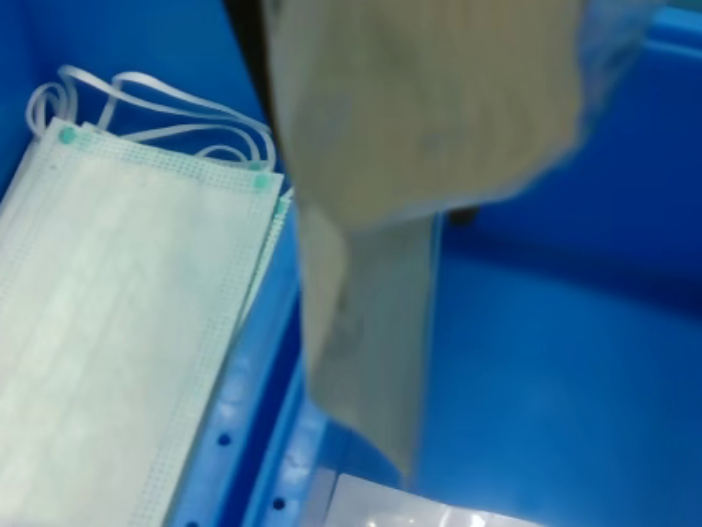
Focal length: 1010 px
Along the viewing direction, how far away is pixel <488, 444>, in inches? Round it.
Roughly 15 in from the viewpoint.

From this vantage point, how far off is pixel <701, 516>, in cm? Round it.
36 cm or so.

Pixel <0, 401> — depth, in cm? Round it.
35 cm.

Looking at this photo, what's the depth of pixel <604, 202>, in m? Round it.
Close to 0.38 m.

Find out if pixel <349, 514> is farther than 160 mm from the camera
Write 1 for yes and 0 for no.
1

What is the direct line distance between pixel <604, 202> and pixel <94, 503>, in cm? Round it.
About 21 cm.

